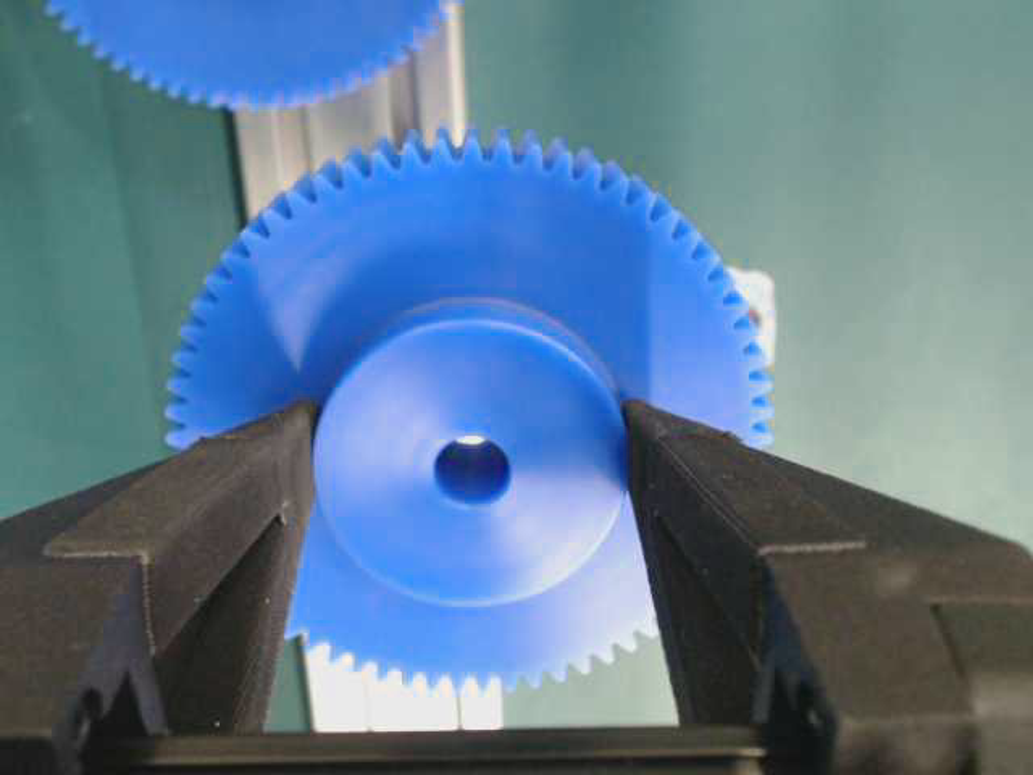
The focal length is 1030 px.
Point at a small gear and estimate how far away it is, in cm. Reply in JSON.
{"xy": [472, 299], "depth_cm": 16.2}
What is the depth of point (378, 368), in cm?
15.3
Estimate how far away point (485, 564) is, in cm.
16.6
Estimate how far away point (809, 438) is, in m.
0.334
